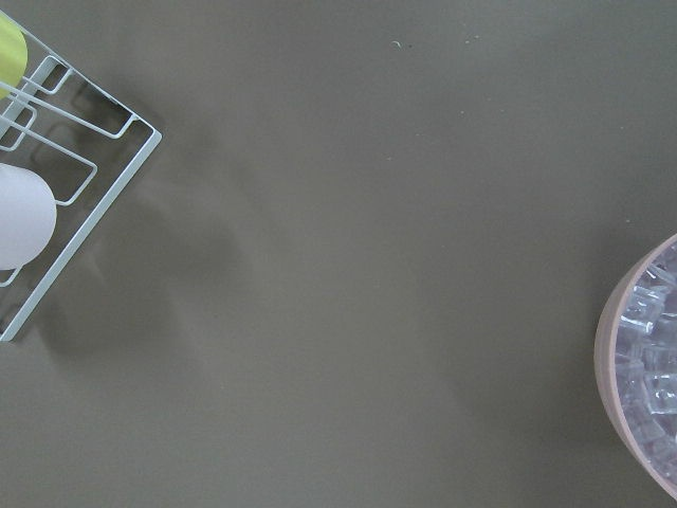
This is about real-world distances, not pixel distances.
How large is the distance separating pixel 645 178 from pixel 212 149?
36.7 centimetres

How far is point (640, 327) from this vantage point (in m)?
0.332

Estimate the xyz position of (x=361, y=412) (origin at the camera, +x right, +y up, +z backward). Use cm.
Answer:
(1.8, -12.5, -39.6)

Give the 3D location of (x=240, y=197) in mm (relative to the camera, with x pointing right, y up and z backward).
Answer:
(-85, 52, -427)

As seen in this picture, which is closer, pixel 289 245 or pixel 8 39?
pixel 8 39

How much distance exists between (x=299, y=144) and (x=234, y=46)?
0.112 metres

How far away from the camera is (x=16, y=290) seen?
0.432 m

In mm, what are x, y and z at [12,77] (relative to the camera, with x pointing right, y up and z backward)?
(-221, 121, -330)

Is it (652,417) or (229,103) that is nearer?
(652,417)

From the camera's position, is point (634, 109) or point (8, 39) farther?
point (634, 109)

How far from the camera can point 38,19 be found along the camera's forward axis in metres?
0.464

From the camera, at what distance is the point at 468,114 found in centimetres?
42.2

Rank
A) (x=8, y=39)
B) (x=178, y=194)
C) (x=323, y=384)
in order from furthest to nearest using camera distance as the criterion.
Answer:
(x=178, y=194)
(x=323, y=384)
(x=8, y=39)

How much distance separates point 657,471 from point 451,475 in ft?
0.461

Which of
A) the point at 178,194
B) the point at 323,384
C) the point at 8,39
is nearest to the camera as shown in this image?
the point at 8,39

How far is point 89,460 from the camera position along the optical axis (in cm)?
40.7

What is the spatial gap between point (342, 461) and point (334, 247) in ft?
0.569

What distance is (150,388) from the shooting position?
1.350 ft

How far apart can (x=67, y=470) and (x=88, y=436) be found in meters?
0.032

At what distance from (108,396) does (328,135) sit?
0.950ft

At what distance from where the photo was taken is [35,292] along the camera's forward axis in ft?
1.402

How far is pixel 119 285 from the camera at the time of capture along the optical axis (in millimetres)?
425

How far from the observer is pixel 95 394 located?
1.359 ft
